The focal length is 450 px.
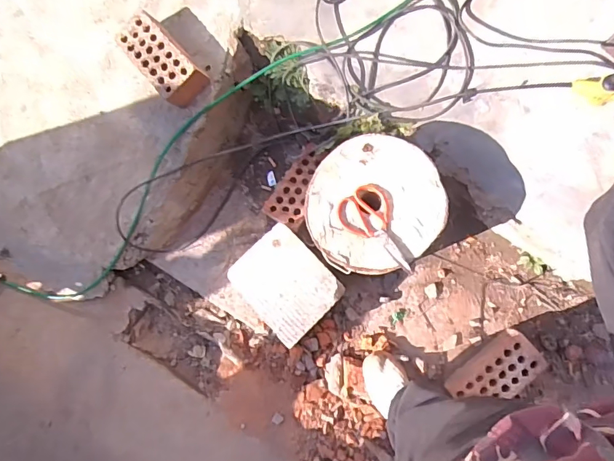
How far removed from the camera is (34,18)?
46.98 inches

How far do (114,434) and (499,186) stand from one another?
1219mm

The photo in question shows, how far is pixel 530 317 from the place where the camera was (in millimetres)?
1238

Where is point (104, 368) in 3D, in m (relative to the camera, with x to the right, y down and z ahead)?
(-0.579, 0.396, 1.285)

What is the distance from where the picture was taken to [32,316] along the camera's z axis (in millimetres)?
1297

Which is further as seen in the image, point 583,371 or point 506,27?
point 583,371

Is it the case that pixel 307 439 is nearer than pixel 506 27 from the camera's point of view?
No

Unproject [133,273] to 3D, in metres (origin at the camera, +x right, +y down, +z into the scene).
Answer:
(-0.498, 0.123, 1.290)

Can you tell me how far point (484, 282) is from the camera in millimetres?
1255

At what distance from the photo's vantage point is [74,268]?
1.251 metres

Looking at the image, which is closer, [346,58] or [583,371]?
[346,58]

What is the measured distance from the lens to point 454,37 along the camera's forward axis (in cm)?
105.9

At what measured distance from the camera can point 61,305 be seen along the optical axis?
4.225 feet

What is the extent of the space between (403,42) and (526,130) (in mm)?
355

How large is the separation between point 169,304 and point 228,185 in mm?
390

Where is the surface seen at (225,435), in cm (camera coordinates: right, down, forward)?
(-22.5, 56.4, 124.3)

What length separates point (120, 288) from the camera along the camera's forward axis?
128.6 centimetres

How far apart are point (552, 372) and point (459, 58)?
2.764ft

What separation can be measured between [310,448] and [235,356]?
1.033 feet

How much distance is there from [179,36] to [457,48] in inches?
27.07

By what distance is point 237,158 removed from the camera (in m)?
1.275
